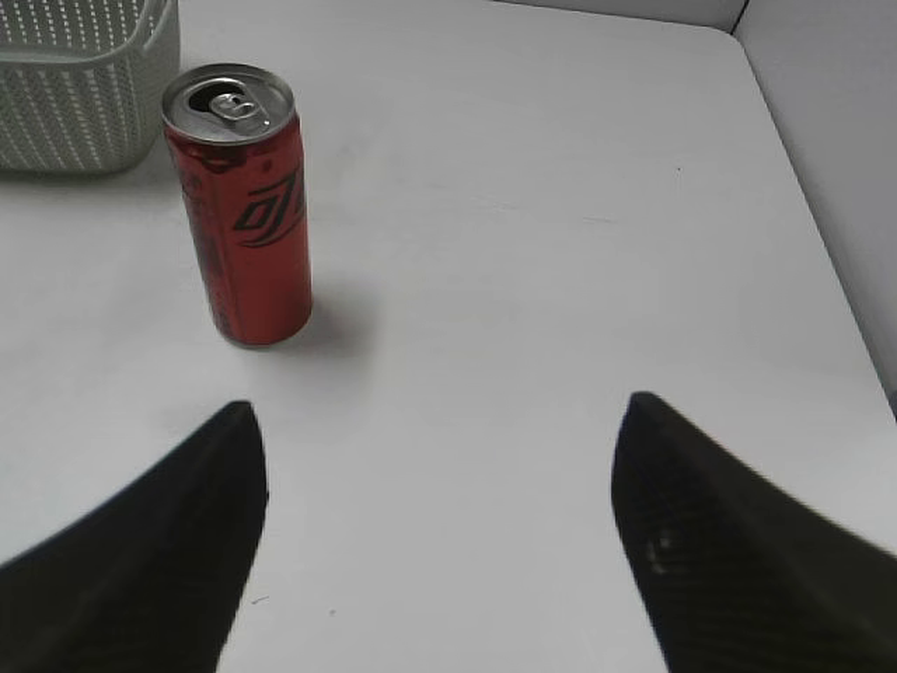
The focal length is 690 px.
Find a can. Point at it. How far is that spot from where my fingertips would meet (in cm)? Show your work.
Where the fingertips would meet: pixel (445, 455), depth: about 12.1 cm
Can: pixel (229, 112), depth: about 28.1 cm
Forward = object depth - fingertip depth = 28.1 - 12.1 = 16.0 cm
Right of the fingertips: about -8.9 cm
Down from the fingertips: about -10.6 cm
Total distance = sqrt(forward^2 + right^2 + down^2) = sqrt(16.0^2 + (-8.9)^2 + (-10.6)^2) = 21.2 cm
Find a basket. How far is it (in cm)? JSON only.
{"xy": [88, 66], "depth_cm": 36.7}
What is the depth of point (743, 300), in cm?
42.6
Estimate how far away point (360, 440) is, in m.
0.345
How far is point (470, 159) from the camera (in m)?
0.490
